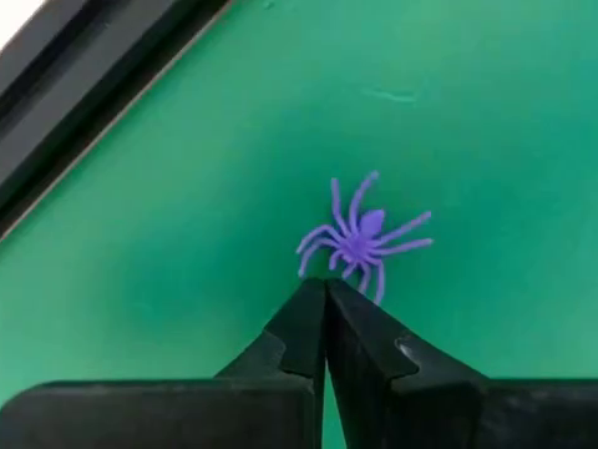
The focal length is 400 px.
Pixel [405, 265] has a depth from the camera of 11.3 centimeters.
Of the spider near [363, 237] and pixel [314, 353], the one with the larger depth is the spider near [363, 237].
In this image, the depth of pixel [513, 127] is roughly 10.9 centimeters.
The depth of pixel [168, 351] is 11.6 centimeters.
